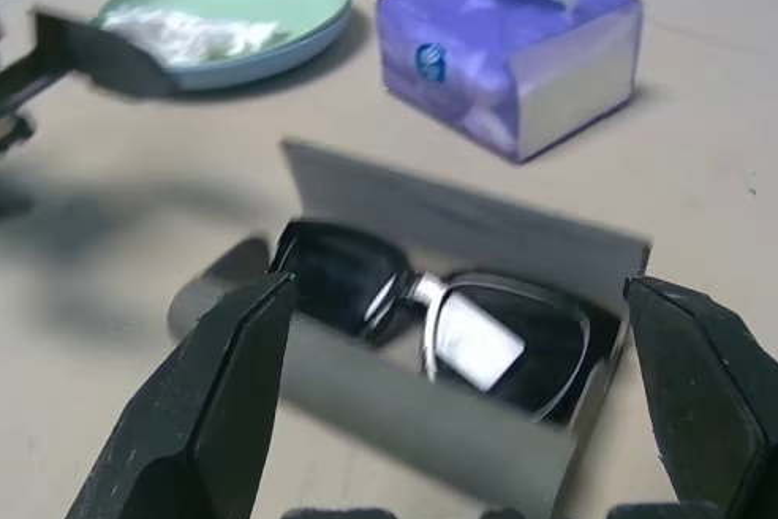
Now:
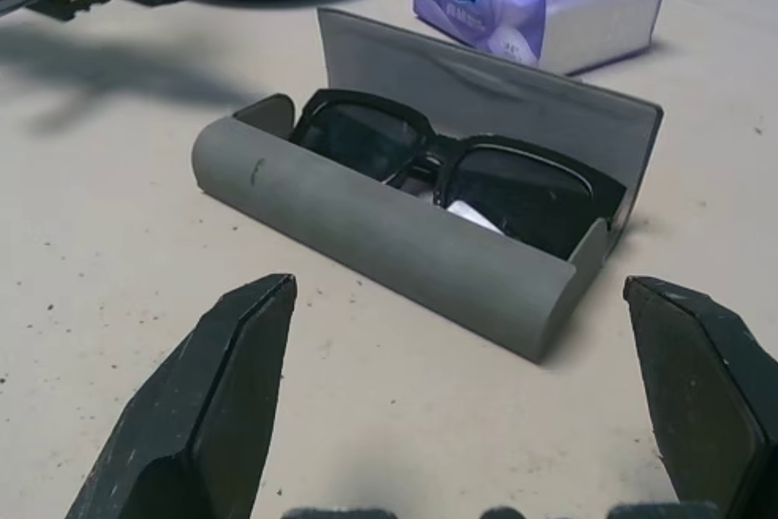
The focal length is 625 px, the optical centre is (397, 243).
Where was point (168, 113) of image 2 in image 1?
[142, 254]
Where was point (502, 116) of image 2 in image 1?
[482, 241]
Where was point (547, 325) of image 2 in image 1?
[552, 506]
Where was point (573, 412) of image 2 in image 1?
out of view
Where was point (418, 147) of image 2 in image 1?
[399, 287]
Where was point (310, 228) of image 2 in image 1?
[297, 397]
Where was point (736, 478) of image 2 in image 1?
on the gripper
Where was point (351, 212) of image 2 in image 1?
[336, 385]
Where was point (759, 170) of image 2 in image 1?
[760, 243]
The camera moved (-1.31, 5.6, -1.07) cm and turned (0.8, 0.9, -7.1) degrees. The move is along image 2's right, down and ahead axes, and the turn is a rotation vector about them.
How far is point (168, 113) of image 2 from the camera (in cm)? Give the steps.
Match in image 1: (142, 254)
Lens distortion: small
Corrected for the turn = (142, 254) rotated by (-0.8, -0.9, 7.1) degrees = (131, 230)
Parallax in y = 230 − 113 = 117 px
Pixels from centre = 230 − 243 = -13 px
Depth = (focal length × move down − pixels from centre × move ahead) / parallax = (625 × 5.6 − (-13) × (-1.07)) / 117 = (3500 − 13.91) / 117 = 3486.09 / 117 = 29.8 cm
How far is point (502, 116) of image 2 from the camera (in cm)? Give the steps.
Match in image 1: (482, 241)
Lens distortion: small
Corrected for the turn = (482, 241) rotated by (-0.8, -0.9, 7.1) degrees = (471, 260)
Parallax in y = 260 − 116 = 144 px
Pixels from centre = 260 − 243 = 17 px
Depth = (focal length × move down − pixels from centre × move ahead) / parallax = (625 × 5.6 − 17 × (-1.07)) / 144 = (3500 − (-18.19)) / 144 = 3518.19 / 144 = 24.4 cm
